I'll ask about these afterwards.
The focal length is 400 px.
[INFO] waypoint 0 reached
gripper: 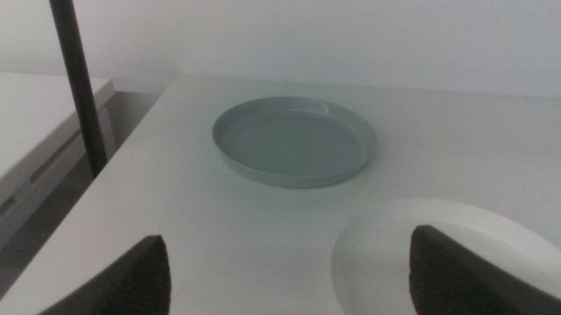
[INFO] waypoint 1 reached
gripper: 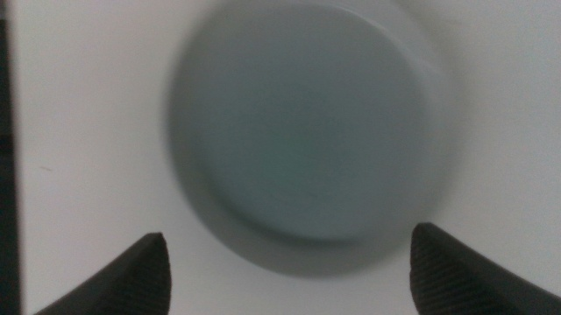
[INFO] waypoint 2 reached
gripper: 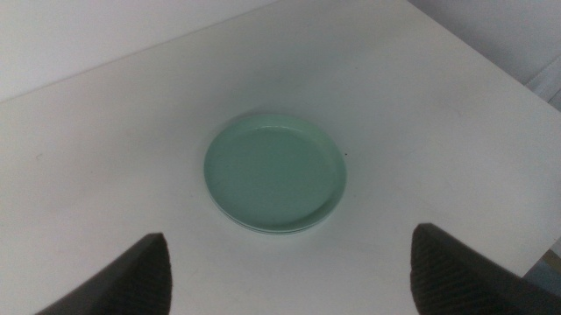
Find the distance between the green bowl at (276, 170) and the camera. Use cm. 55.4 centimeters
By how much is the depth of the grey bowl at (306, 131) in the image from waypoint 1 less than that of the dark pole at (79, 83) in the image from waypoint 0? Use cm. 13.3 centimeters
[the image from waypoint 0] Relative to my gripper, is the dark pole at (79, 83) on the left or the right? left
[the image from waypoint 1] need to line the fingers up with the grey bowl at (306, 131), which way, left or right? right
